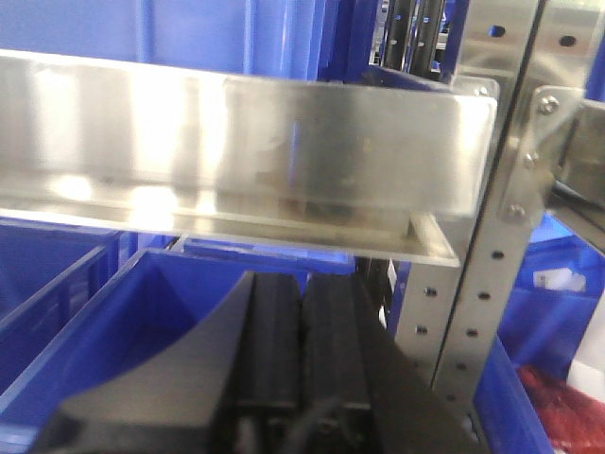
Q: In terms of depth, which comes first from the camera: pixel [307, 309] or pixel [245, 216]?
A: Pixel [307, 309] sits closer.
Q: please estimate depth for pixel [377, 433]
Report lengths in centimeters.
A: It's about 6.4 centimeters away.
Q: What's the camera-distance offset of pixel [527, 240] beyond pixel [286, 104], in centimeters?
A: About 17.1 centimeters.
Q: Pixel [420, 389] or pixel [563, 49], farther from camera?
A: Pixel [563, 49], it's more distant.
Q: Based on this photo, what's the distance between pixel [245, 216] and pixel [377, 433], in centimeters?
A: It's about 22.6 centimeters.
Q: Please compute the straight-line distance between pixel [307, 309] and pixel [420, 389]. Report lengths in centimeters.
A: Roughly 3.1 centimeters in a straight line.
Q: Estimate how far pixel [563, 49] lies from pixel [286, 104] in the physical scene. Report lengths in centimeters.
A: Roughly 23.1 centimeters.
